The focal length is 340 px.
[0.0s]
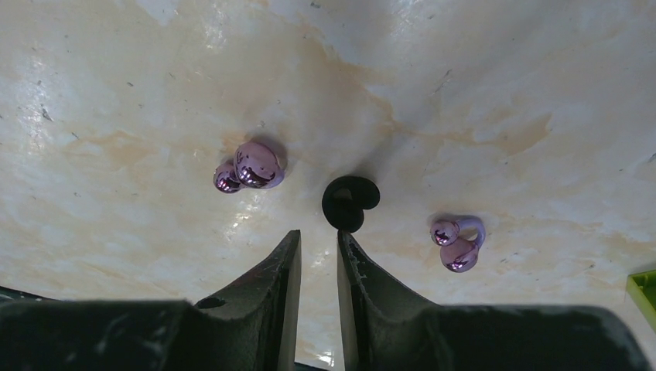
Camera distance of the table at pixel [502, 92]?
About 11.6 cm.

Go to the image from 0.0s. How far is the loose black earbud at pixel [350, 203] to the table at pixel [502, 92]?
About 7.2 cm.

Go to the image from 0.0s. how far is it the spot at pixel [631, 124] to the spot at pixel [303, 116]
About 12.2 cm.

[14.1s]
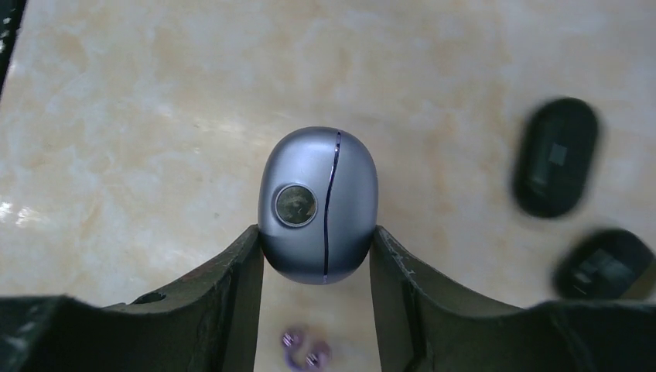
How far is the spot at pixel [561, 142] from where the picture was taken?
About 17.1 cm.

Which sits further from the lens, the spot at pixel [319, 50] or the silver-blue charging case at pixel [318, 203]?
The spot at pixel [319, 50].

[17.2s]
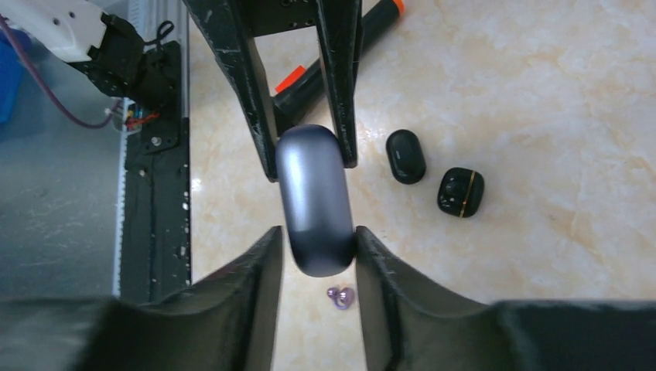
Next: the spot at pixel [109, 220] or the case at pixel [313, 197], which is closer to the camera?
The case at pixel [313, 197].

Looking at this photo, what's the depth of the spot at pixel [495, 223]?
About 35.5 cm.

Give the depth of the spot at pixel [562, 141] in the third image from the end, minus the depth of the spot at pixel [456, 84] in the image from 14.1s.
-6.2 cm.

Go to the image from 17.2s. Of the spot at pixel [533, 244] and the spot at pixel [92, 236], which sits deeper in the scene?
The spot at pixel [92, 236].

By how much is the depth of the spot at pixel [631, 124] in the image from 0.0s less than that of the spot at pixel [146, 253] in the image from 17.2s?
35.1 cm.

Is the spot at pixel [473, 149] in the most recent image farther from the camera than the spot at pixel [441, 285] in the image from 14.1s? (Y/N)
Y.

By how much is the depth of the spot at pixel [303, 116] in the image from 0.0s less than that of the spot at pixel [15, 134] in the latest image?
52.0 cm.

